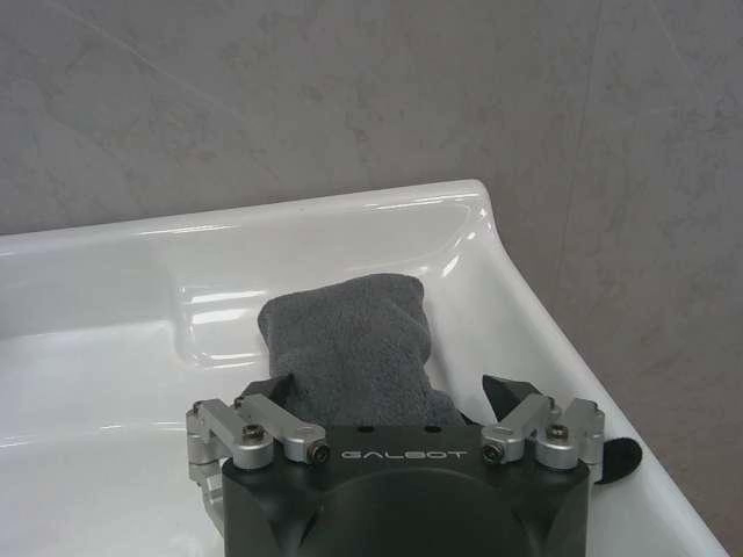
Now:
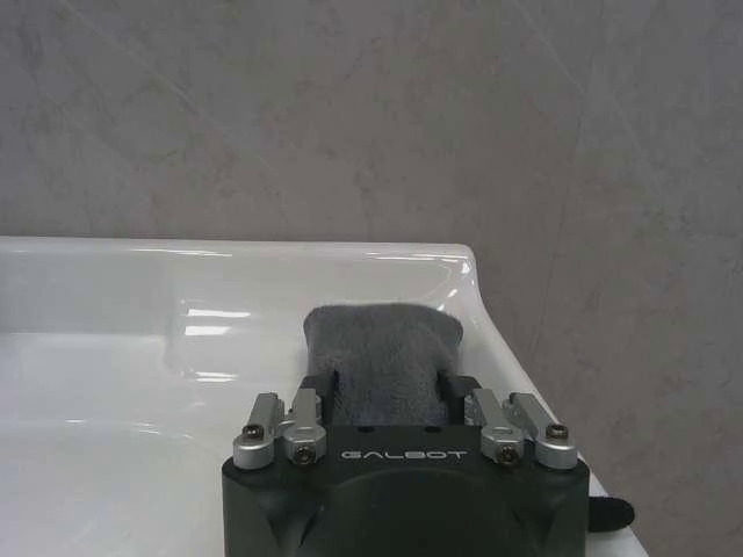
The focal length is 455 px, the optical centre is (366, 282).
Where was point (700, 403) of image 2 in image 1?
[729, 306]
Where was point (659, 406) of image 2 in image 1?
[687, 314]
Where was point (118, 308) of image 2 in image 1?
[117, 298]
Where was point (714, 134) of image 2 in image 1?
out of view
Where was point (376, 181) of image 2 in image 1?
[370, 121]
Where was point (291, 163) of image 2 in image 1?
[272, 113]
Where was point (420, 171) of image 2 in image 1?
[418, 101]
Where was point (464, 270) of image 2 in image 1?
[481, 212]
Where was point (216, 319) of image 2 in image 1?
[221, 298]
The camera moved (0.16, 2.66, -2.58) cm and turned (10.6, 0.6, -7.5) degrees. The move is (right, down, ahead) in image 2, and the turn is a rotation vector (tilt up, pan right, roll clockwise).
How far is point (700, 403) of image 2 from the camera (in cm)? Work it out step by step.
In image 1: (729, 306)
Lens distortion: small
Without the rotation = (729, 306) rotated by (-10.6, -0.6, 7.5) degrees = (723, 440)
Disparity in y = 440 - 403 = 37 px
Pixels from centre = 440 - 282 = 158 px
Depth = (focal length * move down - pixels from centre * move ahead) / disparity = (455 * 2.66 - 158 * (-2.58)) / 37 = (1210.3 - (-407.64)) / 37 = 1617.94 / 37 = 43.7 cm
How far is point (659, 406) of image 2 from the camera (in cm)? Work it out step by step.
In image 1: (687, 314)
Lens distortion: small
Without the rotation = (687, 314) rotated by (-10.6, -0.6, 7.5) degrees = (680, 443)
Disparity in y = 443 - 406 = 37 px
Pixels from centre = 443 - 282 = 161 px
Depth = (focal length * move down - pixels from centre * move ahead) / disparity = (455 * 2.66 - 161 * (-2.58)) / 37 = (1210.3 - (-415.38)) / 37 = 1625.68 / 37 = 43.9 cm
